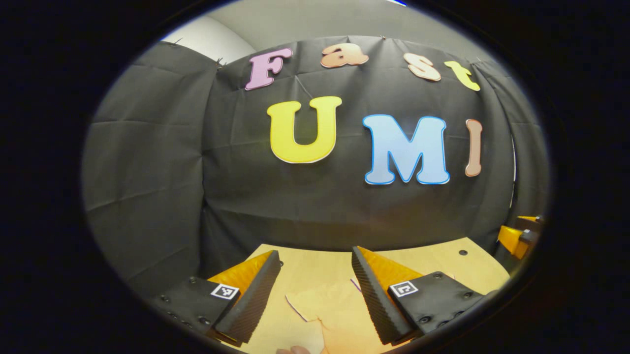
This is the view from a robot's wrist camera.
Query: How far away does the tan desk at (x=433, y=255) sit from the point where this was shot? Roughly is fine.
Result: Depth: 18 inches.
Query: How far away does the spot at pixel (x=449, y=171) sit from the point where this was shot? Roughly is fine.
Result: Depth: 20 inches.
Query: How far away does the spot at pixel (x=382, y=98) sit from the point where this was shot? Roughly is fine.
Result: Depth: 25 inches.
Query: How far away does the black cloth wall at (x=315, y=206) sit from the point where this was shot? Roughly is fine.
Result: Depth: 28 inches.
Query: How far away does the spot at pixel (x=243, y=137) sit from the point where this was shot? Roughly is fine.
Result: Depth: 32 inches.
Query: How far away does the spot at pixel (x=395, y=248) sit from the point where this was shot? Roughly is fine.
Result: Depth: 25 inches.
